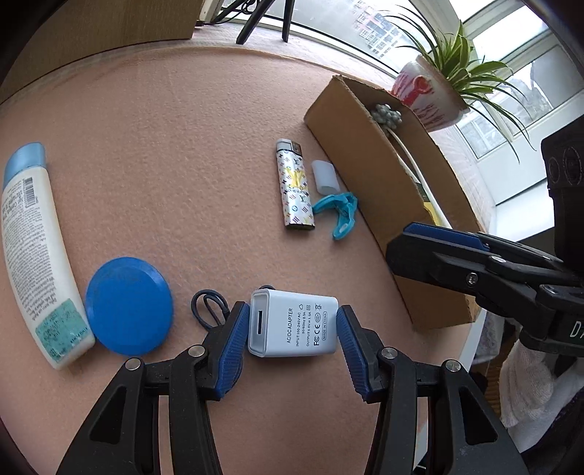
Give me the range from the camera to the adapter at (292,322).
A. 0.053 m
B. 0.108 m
B.
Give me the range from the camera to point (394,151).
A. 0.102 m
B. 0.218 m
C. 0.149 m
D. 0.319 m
C.
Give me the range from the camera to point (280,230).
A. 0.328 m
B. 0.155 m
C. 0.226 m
B.
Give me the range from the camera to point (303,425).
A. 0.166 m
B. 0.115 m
B.
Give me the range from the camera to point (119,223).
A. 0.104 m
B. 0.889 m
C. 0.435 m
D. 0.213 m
A.
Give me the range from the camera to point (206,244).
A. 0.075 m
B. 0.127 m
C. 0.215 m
B.
